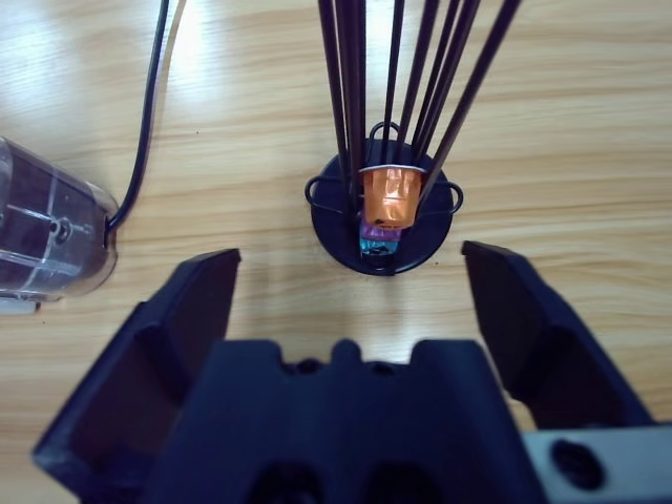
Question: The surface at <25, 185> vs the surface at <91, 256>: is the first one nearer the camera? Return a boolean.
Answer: true

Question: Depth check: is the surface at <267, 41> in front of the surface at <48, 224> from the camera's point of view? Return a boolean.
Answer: false

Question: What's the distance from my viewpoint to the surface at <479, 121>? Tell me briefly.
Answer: It's about 260 millimetres away.

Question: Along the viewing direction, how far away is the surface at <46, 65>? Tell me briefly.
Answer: The surface at <46, 65> sits about 291 millimetres away.

